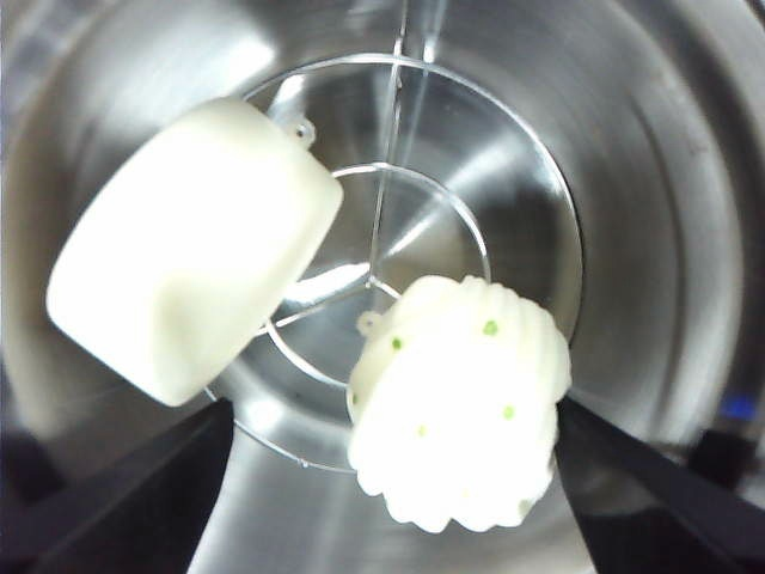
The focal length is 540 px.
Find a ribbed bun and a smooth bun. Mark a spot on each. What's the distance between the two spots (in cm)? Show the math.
Ribbed bun: pixel (461, 401), depth ≈ 10.9 cm
Smooth bun: pixel (190, 262), depth ≈ 9.7 cm
Gap in the image plane ≈ 5.7 cm
Depth gap = 10.9 - 9.7 = 1.2 cm
Distance = √(gap in the image plane² + depth gap²) = √(5.7² + 1.2²) = 5.8 cm
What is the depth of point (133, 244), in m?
0.10
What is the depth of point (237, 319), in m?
0.10
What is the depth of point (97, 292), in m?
0.10
